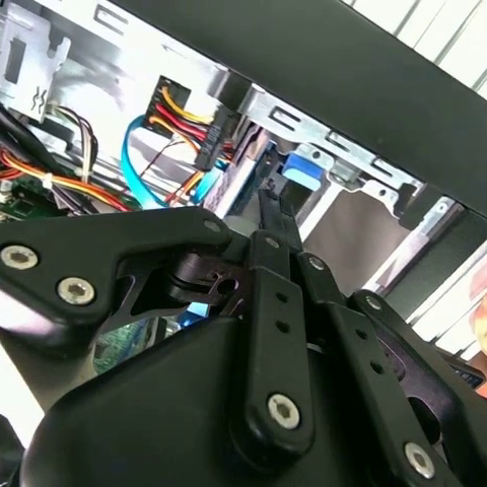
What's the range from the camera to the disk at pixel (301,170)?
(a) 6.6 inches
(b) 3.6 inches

a

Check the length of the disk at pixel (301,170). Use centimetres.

1.7 centimetres

